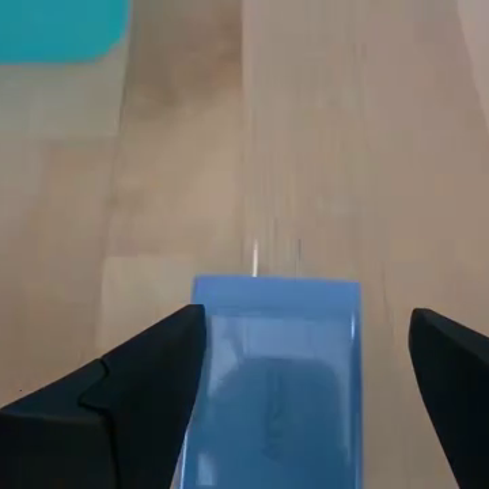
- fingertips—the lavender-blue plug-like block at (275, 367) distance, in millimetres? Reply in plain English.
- 14 mm from the fingertips.
